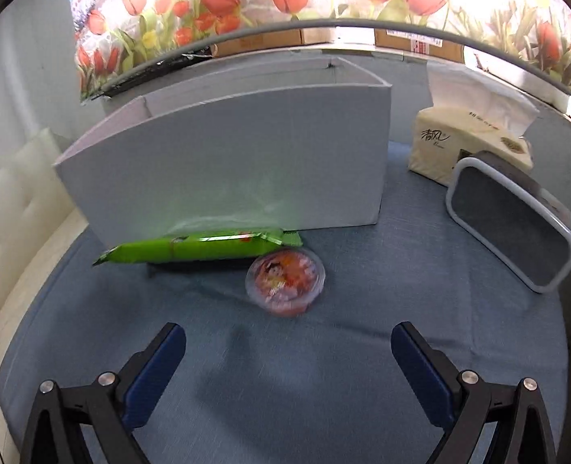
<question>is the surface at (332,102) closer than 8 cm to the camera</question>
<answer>No</answer>
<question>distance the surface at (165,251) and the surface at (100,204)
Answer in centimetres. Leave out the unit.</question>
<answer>10.4</answer>
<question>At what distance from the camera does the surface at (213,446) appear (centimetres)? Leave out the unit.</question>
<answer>9.9</answer>
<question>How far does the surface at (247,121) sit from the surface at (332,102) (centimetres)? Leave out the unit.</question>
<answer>5.4</answer>
